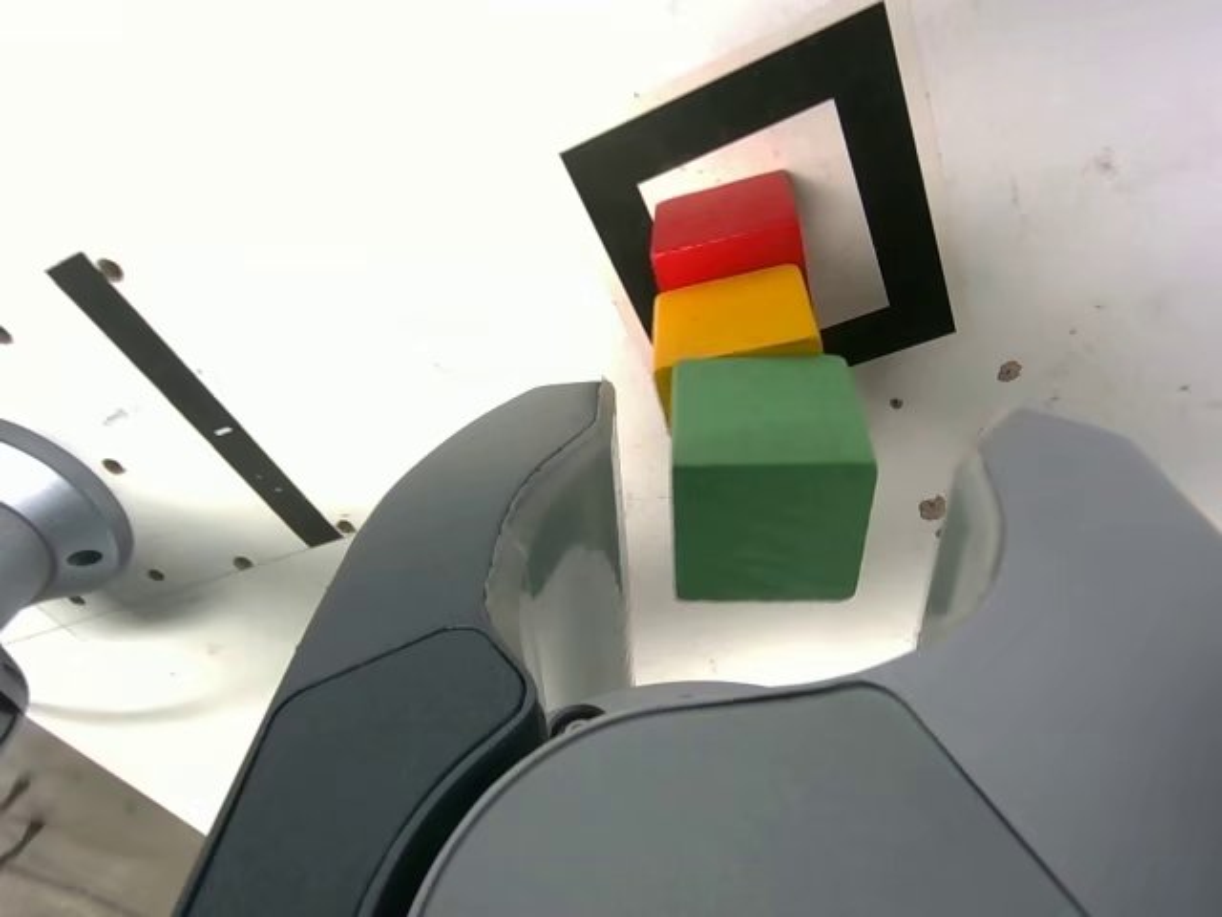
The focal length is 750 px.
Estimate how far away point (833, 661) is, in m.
0.362
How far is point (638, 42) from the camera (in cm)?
20.7
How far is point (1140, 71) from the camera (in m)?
0.201
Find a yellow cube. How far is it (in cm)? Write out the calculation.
Position in the image: (757, 314)
Edge pixels: (653, 361), (812, 315)
Span in pixels = sqrt((812 - 653)**2 + (361 - 315)**2) = 166 px
Physical span ~ 3.7 cm
Depth = focal length * physical span / span in pixels = 750 * 3.7 / 166 = 16.7 cm
